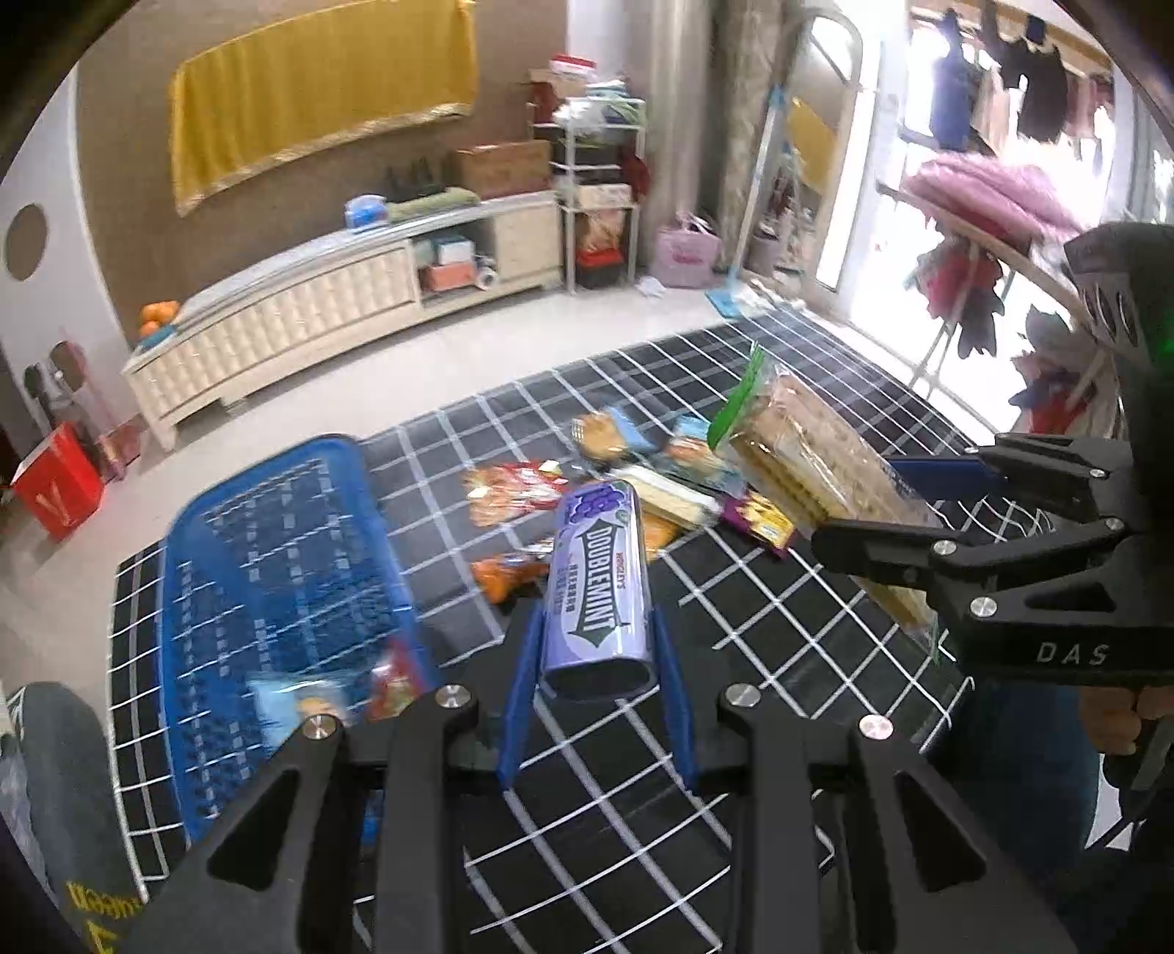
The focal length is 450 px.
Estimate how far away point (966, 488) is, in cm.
12.7
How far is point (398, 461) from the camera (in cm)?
44.0
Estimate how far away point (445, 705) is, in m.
0.072
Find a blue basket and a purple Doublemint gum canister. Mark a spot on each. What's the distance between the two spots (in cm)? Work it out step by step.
Blue basket: at (279, 564), depth ≈ 31.4 cm
Purple Doublemint gum canister: at (596, 647), depth ≈ 9.4 cm
Difference across the image ≈ 27.1 cm
Depth difference = 31.4 − 9.4 = 22.0 cm
Straight-line distance = √(difference across the image² + depth difference²) = √(27.1² + 22.0²) = 34.9 cm
